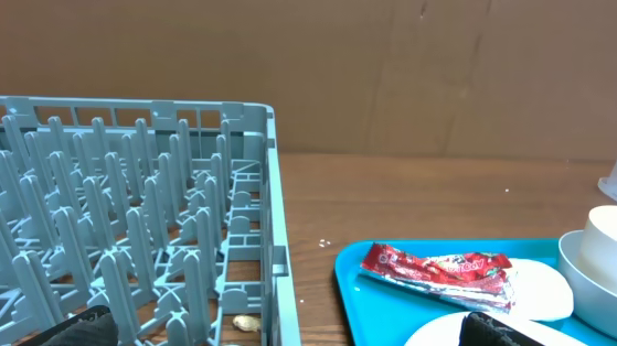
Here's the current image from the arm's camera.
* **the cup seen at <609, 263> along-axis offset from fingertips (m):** 0.159
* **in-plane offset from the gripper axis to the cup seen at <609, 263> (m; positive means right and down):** [0.253, 0.097]
